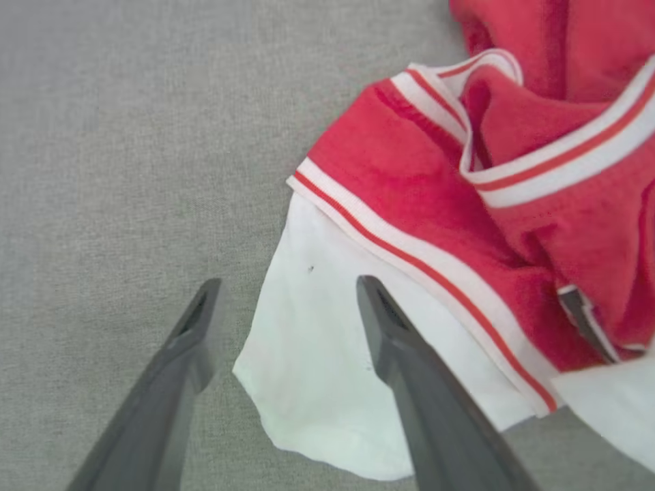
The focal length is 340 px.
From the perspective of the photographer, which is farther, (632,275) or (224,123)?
(224,123)

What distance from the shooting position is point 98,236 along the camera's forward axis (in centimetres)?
17.6

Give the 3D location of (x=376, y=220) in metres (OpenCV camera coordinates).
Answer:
(0.023, -0.012, 0.159)

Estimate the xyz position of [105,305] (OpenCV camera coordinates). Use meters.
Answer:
(-0.118, 0.032, 0.168)

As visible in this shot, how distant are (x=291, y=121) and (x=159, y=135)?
80 millimetres

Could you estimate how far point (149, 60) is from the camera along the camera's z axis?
0.679 ft

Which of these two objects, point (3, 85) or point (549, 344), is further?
point (3, 85)

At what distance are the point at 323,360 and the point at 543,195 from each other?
11.2 cm

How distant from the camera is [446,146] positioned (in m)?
0.163

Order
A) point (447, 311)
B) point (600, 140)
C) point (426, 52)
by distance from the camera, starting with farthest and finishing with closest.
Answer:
point (426, 52) → point (447, 311) → point (600, 140)

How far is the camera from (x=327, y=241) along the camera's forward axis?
16.2 centimetres

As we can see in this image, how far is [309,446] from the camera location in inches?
6.21

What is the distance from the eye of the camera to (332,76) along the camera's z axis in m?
0.194

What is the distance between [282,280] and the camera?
0.544ft

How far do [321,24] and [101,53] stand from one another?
155 mm

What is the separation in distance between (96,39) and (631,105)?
30.5cm

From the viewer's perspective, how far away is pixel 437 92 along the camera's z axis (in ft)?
0.549
